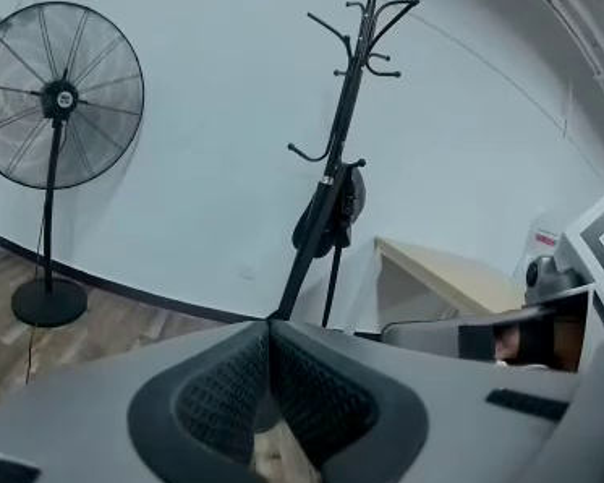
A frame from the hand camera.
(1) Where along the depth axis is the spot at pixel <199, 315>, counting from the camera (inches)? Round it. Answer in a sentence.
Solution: The distance between the lens and the spot at pixel <199, 315> is 57 inches.
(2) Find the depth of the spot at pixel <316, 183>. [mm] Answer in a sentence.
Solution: The z-distance from the camera to the spot at pixel <316, 183> is 1387 millimeters.
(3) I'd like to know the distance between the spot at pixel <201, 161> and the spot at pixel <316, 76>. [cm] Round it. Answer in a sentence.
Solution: Taking depth into account, the spot at pixel <201, 161> and the spot at pixel <316, 76> are 81 centimeters apart.
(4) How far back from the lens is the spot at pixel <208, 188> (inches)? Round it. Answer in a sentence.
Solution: The distance from the camera to the spot at pixel <208, 188> is 49 inches.
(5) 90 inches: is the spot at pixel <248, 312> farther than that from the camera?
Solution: no
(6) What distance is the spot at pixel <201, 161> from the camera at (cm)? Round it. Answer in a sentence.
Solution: The spot at pixel <201, 161> is at a depth of 120 centimeters.
